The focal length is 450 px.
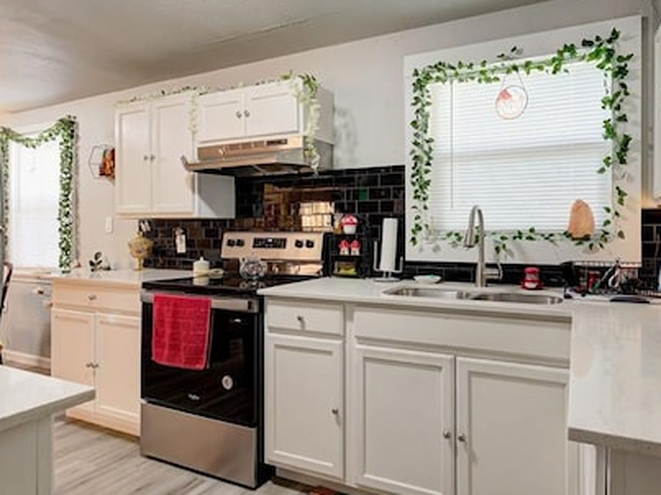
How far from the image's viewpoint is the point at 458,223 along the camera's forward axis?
243 cm

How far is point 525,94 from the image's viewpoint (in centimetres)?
219

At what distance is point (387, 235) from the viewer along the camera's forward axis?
2.55 m

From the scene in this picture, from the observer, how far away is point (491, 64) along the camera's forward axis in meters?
2.26

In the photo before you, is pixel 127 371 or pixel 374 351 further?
pixel 127 371

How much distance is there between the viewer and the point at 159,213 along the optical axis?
3304 mm

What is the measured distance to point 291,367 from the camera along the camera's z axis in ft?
7.36

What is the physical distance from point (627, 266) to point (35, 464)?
7.14ft

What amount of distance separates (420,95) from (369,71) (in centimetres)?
43

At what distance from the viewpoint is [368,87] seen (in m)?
2.73

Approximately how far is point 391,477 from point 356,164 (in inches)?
67.4

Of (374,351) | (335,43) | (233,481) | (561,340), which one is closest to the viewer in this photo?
(561,340)

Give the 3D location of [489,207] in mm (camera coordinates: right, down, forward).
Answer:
(862, -218, 2328)

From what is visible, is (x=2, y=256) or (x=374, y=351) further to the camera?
(x=374, y=351)

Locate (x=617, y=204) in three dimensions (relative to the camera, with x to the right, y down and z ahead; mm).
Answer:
(1356, -205, 1960)

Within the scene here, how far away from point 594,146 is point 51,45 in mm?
3274

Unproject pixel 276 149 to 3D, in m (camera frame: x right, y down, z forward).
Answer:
(-0.29, -0.56, 2.61)

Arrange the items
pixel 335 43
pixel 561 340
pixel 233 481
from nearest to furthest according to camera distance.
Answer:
1. pixel 561 340
2. pixel 233 481
3. pixel 335 43

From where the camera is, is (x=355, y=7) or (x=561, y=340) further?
(x=355, y=7)

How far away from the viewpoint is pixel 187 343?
2500mm

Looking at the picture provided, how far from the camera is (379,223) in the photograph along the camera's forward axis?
268 cm

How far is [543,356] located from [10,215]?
5053mm

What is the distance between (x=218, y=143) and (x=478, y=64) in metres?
1.59
